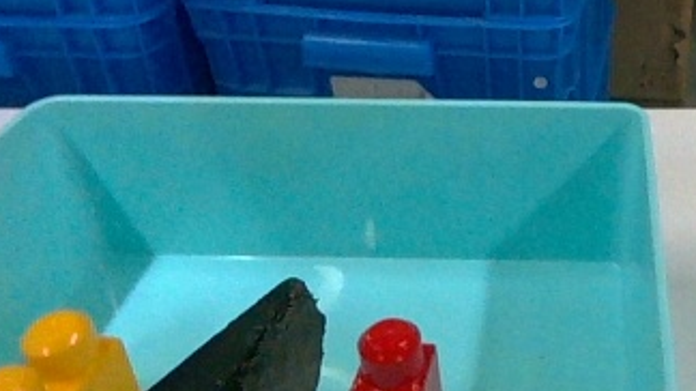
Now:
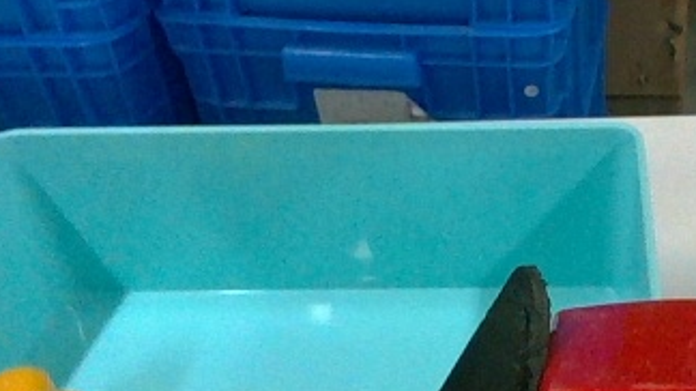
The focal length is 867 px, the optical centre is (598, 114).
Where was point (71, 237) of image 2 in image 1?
[107, 200]
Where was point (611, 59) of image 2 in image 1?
[615, 61]
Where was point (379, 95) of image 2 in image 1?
[393, 83]
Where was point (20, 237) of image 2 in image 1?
[60, 197]
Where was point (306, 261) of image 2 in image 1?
[327, 229]
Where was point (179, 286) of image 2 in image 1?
[205, 251]
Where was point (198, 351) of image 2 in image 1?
[224, 310]
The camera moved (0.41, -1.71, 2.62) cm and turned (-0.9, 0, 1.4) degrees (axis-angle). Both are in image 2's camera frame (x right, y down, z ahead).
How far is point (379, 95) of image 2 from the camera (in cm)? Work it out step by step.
Same point in image 1: (393, 83)
Lens distortion: small
With the camera's turn undone = (393, 83) rotated by (0.9, 0, -1.4) degrees = (392, 74)
Shift in y = 74 - 95 = -21 px
Pixels from centre = 74 - 114 = -40 px
Depth = (focal length · move down - pixels from centre · move ahead) / shift = (867 · (-1.71) - (-40) · 2.62) / (-21) = (-1482.57 - (-104.8)) / (-21) = -1377.77 / (-21) = 65.6 cm
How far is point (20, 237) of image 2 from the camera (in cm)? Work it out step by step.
Same point in image 1: (60, 197)
Lens distortion: small
With the camera's turn undone = (60, 197) rotated by (0.9, 0, -1.4) degrees = (63, 196)
Shift in x = 63 - 20 = 43 px
Pixels from centre = 63 - 598 = -535 px
Depth = (focal length · move right - pixels from centre · move ahead) / shift = (867 · 0.41 - (-535) · 2.62) / 43 = (355.47 - (-1401.7)) / 43 = 1757.17 / 43 = 40.9 cm
